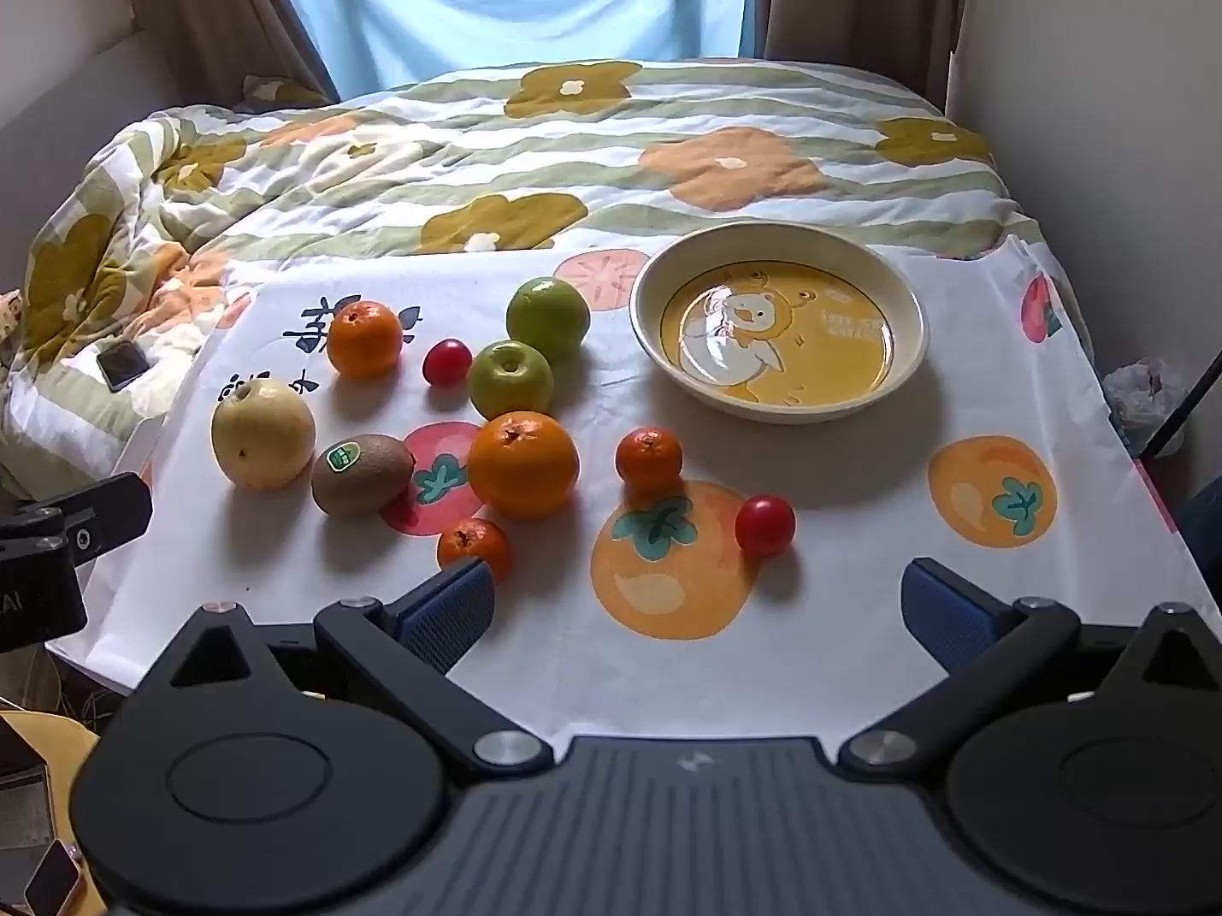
Query: If the glossy red tomato at (767, 521) were moved halfway toward the green apple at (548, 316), would it then be right of the green apple in the camera's view?
Result: yes
Query: If someone at the camera is told to take the leftmost of the two, which do they pick, the glossy red tomato at (767, 521) or the green apple?
Result: the green apple
